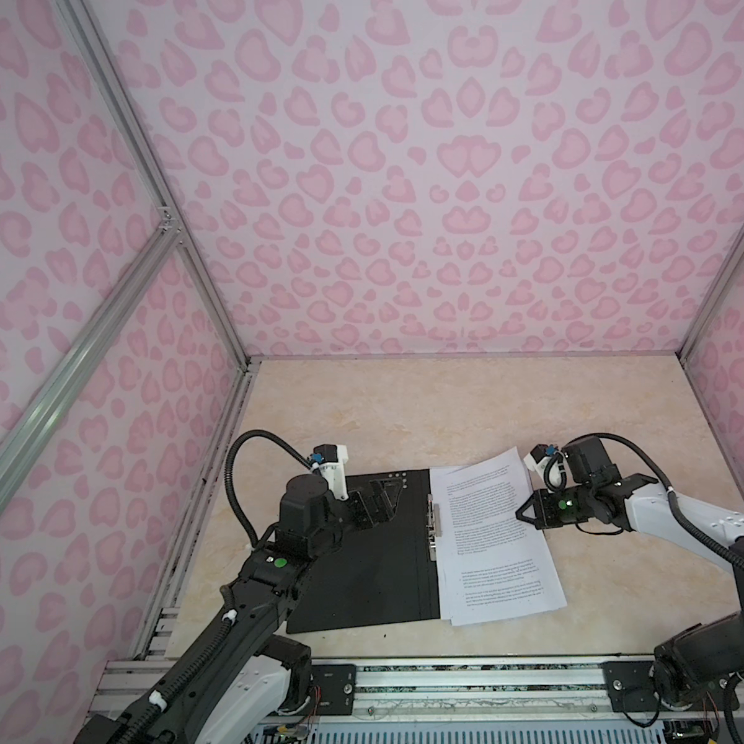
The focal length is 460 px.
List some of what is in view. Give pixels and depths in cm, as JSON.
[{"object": "blue folder black inside", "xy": [382, 573], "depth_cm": 87.7}, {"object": "aluminium base rail", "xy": [546, 696], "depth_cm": 74.5}]
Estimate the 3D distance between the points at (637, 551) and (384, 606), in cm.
49.1
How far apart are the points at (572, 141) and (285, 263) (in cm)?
65.3
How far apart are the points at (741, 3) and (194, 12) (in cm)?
85.0
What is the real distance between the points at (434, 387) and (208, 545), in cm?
60.6
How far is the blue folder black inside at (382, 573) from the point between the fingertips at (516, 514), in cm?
27.8
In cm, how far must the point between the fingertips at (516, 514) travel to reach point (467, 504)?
11.3
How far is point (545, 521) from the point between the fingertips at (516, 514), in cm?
11.3
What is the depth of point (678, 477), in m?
1.001
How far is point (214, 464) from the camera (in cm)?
106.8
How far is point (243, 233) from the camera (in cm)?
99.2
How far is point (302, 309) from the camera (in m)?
1.154
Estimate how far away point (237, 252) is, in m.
1.028
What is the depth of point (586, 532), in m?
0.777
